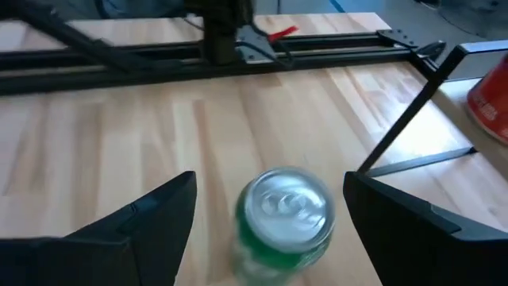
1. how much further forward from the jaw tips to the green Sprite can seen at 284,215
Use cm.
3.1 centimetres.
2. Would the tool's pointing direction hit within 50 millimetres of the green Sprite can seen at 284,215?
yes
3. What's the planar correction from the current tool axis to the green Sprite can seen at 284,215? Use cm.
Right 0.8 centimetres, down 3.9 centimetres.
